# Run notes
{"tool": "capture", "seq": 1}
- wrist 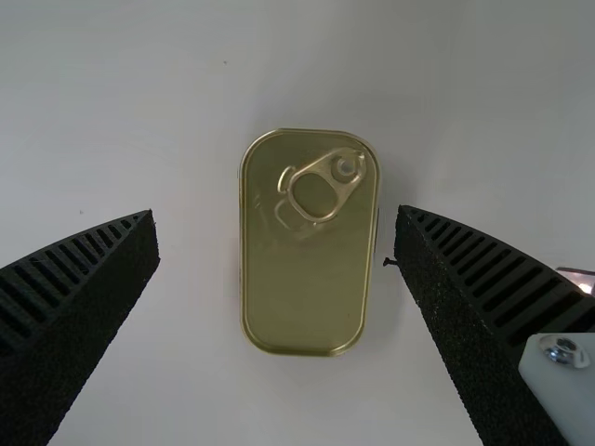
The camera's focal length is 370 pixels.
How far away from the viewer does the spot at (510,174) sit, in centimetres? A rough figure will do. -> Roughly 20 cm from the viewpoint.
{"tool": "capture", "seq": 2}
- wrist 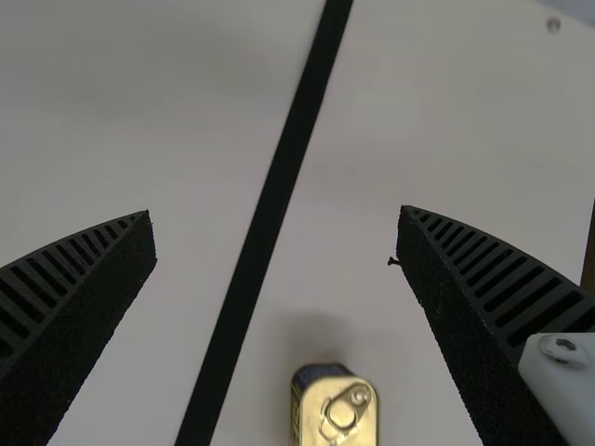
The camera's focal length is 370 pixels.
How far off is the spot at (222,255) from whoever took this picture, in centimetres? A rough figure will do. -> It's 29 cm away.
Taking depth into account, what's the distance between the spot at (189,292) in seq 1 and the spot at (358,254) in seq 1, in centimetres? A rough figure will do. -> Approximately 11 cm.
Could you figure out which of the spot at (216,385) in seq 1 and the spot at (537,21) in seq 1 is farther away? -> That's the spot at (216,385) in seq 1.
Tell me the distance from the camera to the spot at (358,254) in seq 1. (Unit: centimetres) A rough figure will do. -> Its depth is about 16 cm.
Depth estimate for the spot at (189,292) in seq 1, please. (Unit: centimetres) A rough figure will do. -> It's 22 cm away.
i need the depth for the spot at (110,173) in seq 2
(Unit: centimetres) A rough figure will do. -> I'd say 28 cm.
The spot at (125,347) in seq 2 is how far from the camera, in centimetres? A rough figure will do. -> About 27 cm from the camera.
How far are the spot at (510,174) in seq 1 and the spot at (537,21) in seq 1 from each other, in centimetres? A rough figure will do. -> Roughly 8 cm in a straight line.
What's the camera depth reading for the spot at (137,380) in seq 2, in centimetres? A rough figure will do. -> I'd estimate 27 cm.
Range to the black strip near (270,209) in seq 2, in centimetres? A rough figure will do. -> About 30 cm from the camera.
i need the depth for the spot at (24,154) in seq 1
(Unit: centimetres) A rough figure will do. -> Looks like 20 cm.
